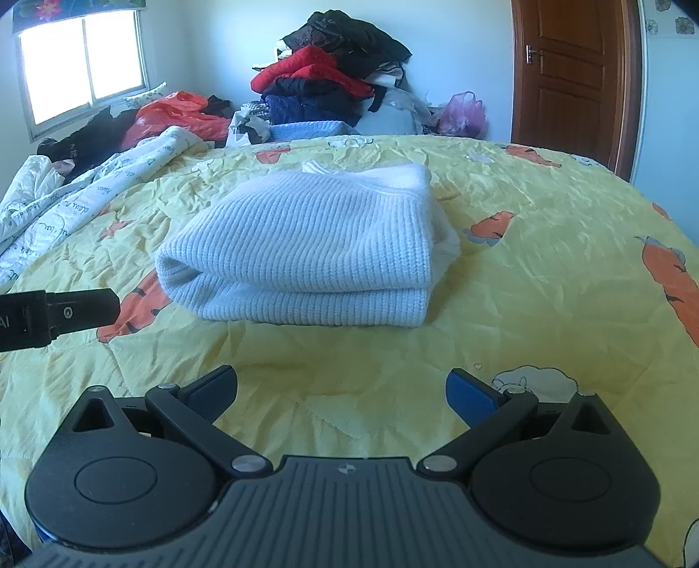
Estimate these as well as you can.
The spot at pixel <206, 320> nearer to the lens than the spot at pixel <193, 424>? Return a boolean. False
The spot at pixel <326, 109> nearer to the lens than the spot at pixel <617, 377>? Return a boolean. False
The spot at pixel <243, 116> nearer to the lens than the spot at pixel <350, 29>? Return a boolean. True
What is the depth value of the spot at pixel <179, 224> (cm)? 42.1
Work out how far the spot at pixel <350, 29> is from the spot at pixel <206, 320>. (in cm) 204.5
